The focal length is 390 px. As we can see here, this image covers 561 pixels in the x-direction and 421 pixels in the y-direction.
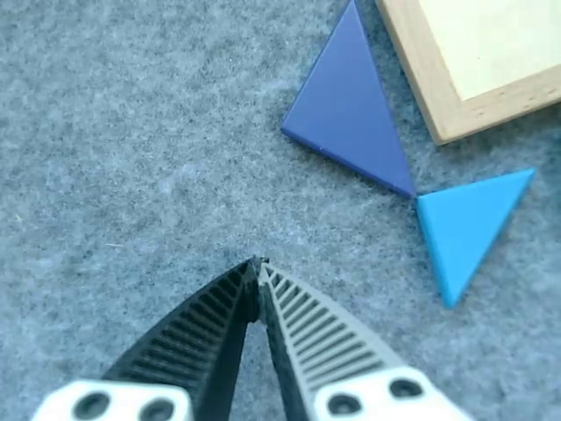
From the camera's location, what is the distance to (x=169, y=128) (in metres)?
0.142

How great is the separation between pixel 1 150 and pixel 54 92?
0.031 meters

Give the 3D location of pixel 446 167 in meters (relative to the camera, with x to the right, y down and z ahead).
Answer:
(0.052, -0.014, 0.125)

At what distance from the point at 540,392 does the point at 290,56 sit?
0.426ft

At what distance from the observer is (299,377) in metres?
0.078

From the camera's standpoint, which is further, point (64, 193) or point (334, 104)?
point (64, 193)

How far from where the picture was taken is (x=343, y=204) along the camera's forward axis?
0.129 meters

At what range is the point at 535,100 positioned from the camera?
11.2 cm

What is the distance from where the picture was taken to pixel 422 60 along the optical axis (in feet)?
0.395

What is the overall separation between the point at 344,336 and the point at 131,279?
8.5 centimetres

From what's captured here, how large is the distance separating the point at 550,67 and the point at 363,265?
0.078 metres

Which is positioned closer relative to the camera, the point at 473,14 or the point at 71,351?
the point at 473,14

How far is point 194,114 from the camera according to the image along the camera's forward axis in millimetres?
140

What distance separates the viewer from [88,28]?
0.490 feet

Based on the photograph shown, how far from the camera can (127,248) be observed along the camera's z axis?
0.142 metres

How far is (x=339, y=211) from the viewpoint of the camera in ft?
0.425

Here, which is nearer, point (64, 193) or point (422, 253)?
point (422, 253)

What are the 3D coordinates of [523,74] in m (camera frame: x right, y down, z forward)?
(0.070, -0.039, 0.113)

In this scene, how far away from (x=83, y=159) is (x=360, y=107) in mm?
101

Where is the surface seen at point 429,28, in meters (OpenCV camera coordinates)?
(0.047, -0.057, 0.124)
